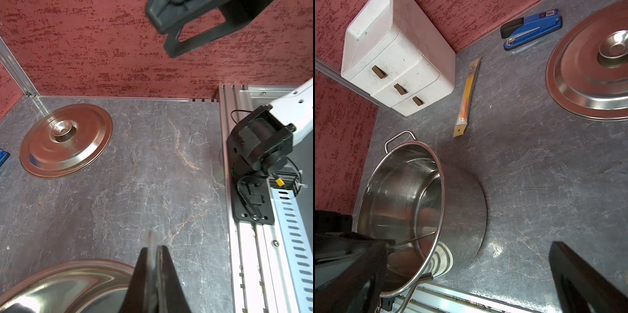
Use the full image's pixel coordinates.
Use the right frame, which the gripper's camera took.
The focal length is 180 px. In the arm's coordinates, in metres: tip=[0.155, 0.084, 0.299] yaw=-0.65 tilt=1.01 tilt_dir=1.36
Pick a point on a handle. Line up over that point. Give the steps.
Handle: pixel (419, 238)
Where the gripper would land: (556, 243)
Offset right in the picture ≈ -0.338 m
Offset up in the picture ≈ 0.005 m
Picture right, in the arm's axes = (cos(yaw), sin(yaw)) = (cos(-0.65), sin(-0.65)) = (0.796, -0.605)
Picture up, in the arm's axes = (-sin(yaw), cos(yaw)) = (0.605, 0.796)
Move = offset right · picture right + offset up · picture up = -0.338 · (0.796, -0.605) + 0.005 · (0.605, 0.796) = (-0.266, 0.208) m
Goal = tip + move = (0.155, 0.084) + (-0.266, 0.208) = (-0.111, 0.292) m
Length of the move = √((-0.266)² + 0.208²) = 0.338 m
Lined up before moving (within 0.02 m)? 0.338 ≥ 0.02, so no
